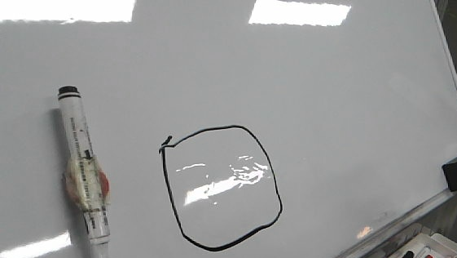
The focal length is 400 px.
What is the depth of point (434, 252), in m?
0.84
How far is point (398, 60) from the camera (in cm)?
70.1
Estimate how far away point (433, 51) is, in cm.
81.5
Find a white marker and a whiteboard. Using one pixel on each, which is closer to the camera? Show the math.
White marker: pixel (84, 171), depth ≈ 28.8 cm
Whiteboard: pixel (344, 89), depth ≈ 57.4 cm
Depths: 28.8 < 57.4
Closer: white marker
